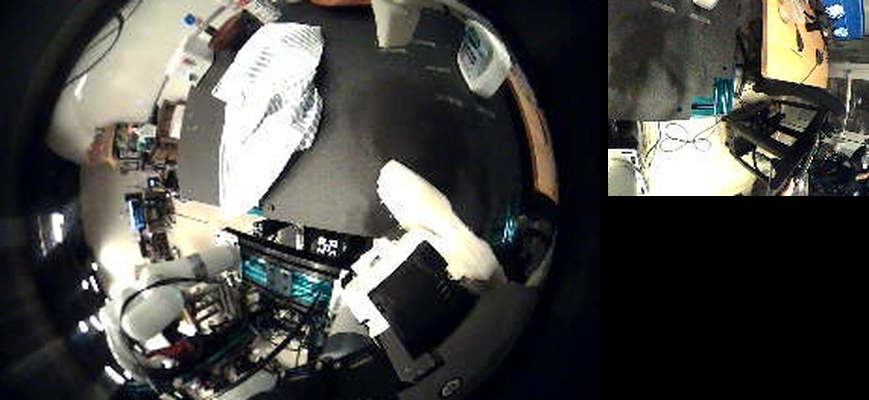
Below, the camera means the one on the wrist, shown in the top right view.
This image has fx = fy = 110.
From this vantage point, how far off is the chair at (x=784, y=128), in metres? 1.40 meters.
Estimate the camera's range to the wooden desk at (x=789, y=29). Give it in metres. About 0.45 meters from the camera.
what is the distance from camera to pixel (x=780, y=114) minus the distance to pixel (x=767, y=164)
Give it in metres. by 0.29 meters
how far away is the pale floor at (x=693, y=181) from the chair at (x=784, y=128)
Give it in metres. They're about 1.36 meters apart.
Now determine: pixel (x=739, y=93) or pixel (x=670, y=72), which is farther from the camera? Pixel (x=739, y=93) sits farther back.
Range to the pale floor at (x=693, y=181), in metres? I'd estimate 1.24 meters.
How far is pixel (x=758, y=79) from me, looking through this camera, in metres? Approximately 0.86 meters.
